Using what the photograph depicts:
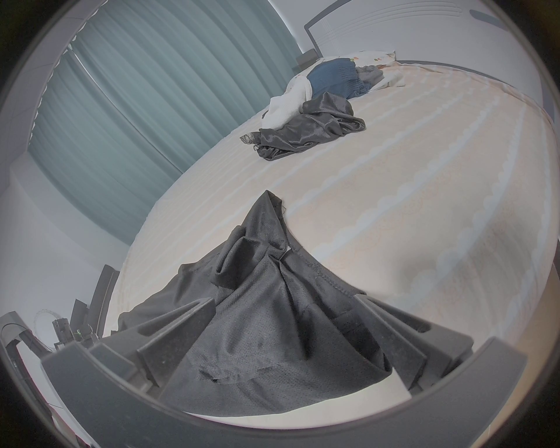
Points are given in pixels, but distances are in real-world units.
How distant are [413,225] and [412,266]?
38 millimetres

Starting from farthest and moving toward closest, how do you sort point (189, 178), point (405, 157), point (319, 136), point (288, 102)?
1. point (189, 178)
2. point (288, 102)
3. point (319, 136)
4. point (405, 157)

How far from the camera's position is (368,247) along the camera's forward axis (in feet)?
0.394

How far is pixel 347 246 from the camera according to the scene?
0.131 m

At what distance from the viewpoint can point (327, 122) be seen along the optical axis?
22.4 centimetres

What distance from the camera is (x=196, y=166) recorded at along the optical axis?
3.062 ft

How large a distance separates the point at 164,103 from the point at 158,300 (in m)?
1.667

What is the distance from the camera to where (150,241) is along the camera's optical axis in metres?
0.533

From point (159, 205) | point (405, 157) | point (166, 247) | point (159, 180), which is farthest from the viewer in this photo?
point (159, 180)

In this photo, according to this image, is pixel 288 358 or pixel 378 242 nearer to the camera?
pixel 288 358

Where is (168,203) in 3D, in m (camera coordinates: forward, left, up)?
(0.737, 0.627, 0.117)

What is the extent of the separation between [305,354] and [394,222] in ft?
0.430

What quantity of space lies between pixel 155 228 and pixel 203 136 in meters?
1.119

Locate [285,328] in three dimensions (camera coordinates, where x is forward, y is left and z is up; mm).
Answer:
(102, -5, -79)

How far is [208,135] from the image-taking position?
1275 mm

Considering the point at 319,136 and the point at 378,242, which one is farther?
the point at 319,136

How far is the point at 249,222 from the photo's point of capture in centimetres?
18.9

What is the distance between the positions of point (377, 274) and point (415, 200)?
0.276 feet

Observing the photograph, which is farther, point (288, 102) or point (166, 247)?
point (166, 247)

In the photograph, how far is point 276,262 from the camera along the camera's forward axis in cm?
14.8

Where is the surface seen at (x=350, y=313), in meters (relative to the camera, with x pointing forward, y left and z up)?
(0.090, -0.049, -0.062)

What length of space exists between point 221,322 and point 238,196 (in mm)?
227

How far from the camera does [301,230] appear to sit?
0.557ft
